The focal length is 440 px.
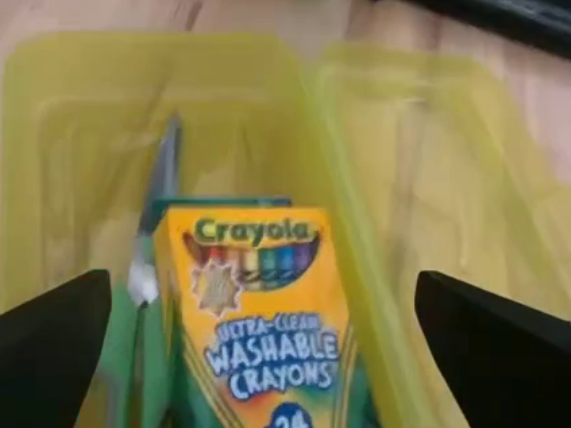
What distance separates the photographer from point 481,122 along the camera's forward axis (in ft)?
0.967

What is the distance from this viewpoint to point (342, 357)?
163 mm

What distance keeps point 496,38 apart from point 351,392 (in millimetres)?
294

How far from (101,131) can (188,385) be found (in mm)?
135

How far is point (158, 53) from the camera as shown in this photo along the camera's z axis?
0.749ft

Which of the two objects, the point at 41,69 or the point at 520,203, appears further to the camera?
the point at 520,203

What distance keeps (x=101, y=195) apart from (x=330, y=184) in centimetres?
11.1

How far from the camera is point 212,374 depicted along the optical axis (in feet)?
0.462

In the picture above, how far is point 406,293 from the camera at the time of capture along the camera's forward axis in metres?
0.229

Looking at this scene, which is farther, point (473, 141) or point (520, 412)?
point (473, 141)

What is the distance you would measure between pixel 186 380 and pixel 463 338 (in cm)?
8.5

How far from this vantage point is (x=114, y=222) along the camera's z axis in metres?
0.194

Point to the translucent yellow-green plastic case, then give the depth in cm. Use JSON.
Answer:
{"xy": [70, 128], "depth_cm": 20.7}

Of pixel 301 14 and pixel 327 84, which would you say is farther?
pixel 301 14

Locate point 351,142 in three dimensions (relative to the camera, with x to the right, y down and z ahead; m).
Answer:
(0.037, -0.041, 0.258)

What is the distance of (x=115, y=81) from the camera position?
0.221m

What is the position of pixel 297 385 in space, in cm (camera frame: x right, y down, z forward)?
(0.4, 5.8, 15.1)

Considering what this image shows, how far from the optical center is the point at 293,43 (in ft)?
0.916
